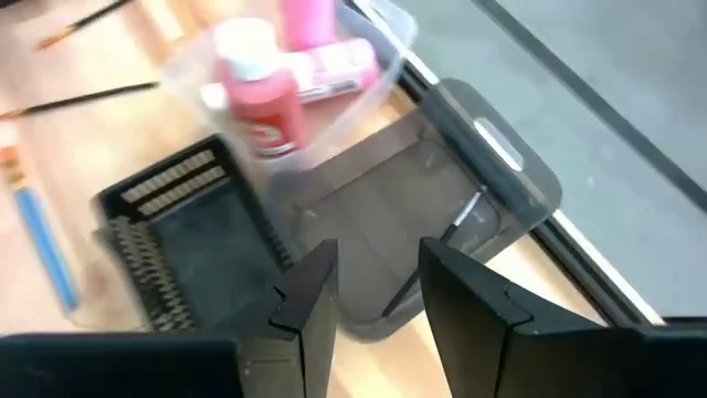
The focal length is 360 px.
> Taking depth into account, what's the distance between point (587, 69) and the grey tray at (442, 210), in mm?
Approximately 1690 mm.
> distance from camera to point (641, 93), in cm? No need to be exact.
Approximately 157 cm.
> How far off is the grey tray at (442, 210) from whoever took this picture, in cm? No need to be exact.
Approximately 34 cm.
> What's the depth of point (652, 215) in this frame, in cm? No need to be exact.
Approximately 135 cm.
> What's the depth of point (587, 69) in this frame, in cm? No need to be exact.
Approximately 160 cm.
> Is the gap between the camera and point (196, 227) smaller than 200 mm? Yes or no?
No.
